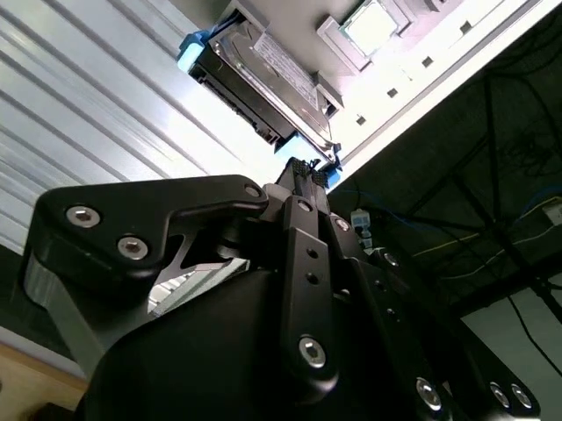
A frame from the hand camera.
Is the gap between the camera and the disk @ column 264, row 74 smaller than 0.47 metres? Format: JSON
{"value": true}
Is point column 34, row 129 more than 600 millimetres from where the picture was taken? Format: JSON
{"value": false}
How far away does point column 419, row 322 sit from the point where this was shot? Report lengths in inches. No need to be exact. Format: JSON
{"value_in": 4}
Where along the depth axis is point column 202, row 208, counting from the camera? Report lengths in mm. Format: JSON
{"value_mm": 95}
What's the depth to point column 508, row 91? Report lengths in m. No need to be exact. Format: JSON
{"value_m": 1.09}
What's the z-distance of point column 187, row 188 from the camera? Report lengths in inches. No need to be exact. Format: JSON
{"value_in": 4}
